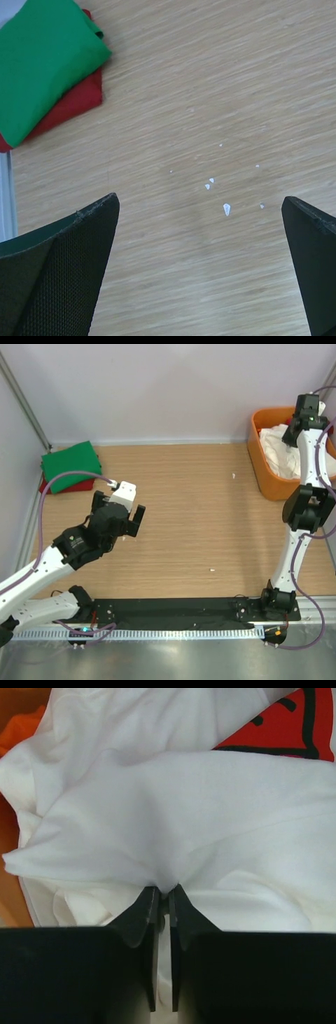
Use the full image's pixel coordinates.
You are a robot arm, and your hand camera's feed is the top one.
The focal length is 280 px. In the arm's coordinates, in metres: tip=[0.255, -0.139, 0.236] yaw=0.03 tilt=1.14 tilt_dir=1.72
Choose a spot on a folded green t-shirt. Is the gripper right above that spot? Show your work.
Folded green t-shirt: at (40, 62)
Where the gripper would land: (246, 224)
Error right in the picture ≈ -0.304 m
Error up in the picture ≈ 0.248 m
Picture right, in the arm's axes = (cos(yaw), sin(yaw)) = (cos(0.03), sin(0.03)) = (1.000, 0.030)
Picture up, in the arm's axes = (-sin(yaw), cos(yaw)) = (-0.030, 1.000)
Move = error right × picture right + error up × picture up = -0.304 × (1.000, 0.030) + 0.248 × (-0.030, 1.000) = (-0.311, 0.239) m
Goal = tip + move = (0.255, -0.139) + (-0.311, 0.239) = (-0.056, 0.100) m
Length of the move = √((-0.311)² + 0.239²) = 0.392 m
Lined up (within 0.02 m)? 0.392 ≥ 0.02, so no
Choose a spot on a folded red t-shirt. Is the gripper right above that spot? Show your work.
Folded red t-shirt: at (76, 105)
Where the gripper would land: (246, 224)
Error right in the picture ≈ -0.260 m
Error up in the picture ≈ 0.188 m
Picture right, in the arm's axes = (cos(yaw), sin(yaw)) = (cos(0.03), sin(0.03)) = (1.000, 0.030)
Picture up, in the arm's axes = (-sin(yaw), cos(yaw)) = (-0.030, 1.000)
Move = error right × picture right + error up × picture up = -0.260 × (1.000, 0.030) + 0.188 × (-0.030, 1.000) = (-0.266, 0.180) m
Goal = tip + move = (0.255, -0.139) + (-0.266, 0.180) = (-0.011, 0.041) m
Length of the move = √((-0.266)² + 0.180²) = 0.321 m
Lined up (within 0.02 m)? 0.321 ≥ 0.02, so no
